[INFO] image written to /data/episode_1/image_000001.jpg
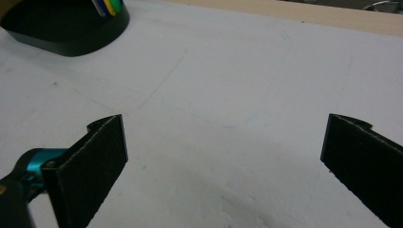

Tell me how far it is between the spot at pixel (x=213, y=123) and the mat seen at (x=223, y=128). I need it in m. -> approx. 0.014 meters
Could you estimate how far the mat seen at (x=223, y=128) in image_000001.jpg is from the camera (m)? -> approx. 0.221 meters
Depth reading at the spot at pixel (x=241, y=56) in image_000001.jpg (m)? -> approx. 0.276 meters
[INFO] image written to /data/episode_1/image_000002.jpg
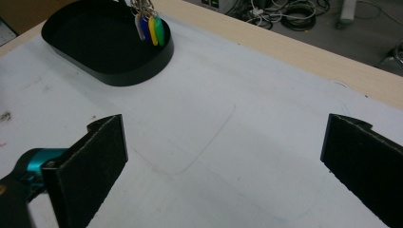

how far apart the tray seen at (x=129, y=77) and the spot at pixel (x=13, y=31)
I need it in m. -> approx. 1.853 meters
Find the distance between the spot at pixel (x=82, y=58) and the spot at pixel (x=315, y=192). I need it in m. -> approx. 0.428 meters
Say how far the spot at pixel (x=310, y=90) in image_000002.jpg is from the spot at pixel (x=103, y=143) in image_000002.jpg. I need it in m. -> approx. 0.285 meters
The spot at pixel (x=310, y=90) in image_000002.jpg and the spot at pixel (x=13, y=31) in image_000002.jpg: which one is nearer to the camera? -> the spot at pixel (x=310, y=90) in image_000002.jpg
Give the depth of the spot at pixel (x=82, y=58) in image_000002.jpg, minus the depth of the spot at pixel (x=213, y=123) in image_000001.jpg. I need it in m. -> 0.159 meters
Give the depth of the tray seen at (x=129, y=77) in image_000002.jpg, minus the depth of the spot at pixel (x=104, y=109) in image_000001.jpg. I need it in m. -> 0.049 meters
